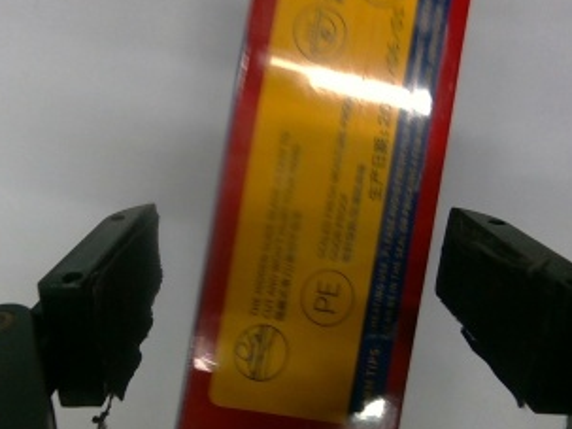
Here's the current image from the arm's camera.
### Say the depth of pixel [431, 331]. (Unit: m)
0.156 m

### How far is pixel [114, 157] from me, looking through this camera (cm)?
14.4 cm

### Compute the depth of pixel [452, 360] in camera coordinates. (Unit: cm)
15.7 cm

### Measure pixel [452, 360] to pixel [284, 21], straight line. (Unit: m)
0.132 m

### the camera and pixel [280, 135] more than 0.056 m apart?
Yes

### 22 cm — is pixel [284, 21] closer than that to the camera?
Yes

